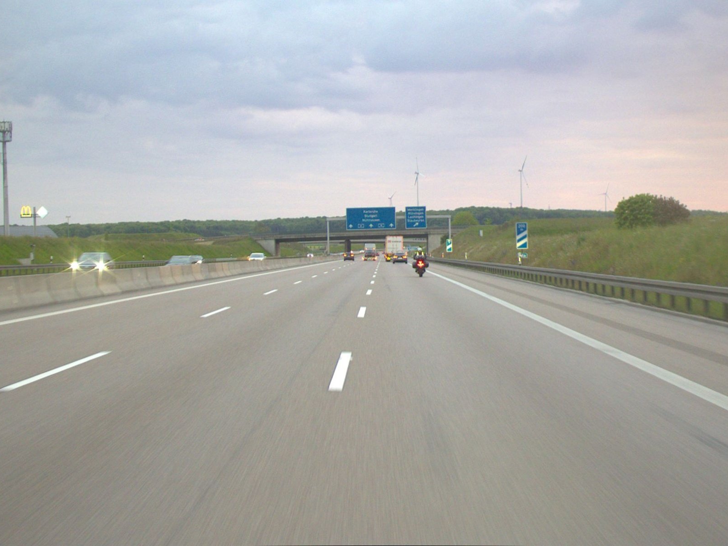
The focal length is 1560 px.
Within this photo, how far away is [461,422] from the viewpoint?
13256 mm

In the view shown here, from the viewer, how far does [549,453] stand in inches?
447

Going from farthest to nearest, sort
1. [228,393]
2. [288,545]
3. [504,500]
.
[228,393] > [504,500] > [288,545]

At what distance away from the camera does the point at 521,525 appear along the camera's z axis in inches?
330

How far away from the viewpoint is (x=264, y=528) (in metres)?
8.26

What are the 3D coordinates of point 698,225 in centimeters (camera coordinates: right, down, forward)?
(1229, -171, 5721)

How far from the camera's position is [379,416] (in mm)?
13733

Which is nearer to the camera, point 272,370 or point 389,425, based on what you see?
point 389,425

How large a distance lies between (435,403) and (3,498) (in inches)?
244

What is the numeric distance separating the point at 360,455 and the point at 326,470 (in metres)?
0.73

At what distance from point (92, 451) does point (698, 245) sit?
43.1 m

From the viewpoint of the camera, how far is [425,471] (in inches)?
416

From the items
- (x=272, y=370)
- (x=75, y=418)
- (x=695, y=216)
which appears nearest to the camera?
(x=75, y=418)

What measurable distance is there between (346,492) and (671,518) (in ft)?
6.61

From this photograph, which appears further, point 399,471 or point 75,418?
point 75,418

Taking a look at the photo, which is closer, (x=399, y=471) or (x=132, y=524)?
(x=132, y=524)

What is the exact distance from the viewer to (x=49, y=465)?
1074 cm

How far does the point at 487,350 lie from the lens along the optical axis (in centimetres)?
2223

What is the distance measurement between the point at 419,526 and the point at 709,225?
46.7 meters

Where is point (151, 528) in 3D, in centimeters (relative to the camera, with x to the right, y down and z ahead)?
(-113, 136, 833)

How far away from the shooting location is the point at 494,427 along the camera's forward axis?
1301 cm

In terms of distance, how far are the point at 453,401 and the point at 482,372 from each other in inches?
134

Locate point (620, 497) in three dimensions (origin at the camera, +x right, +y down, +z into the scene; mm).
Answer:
(1534, 1334, 9308)
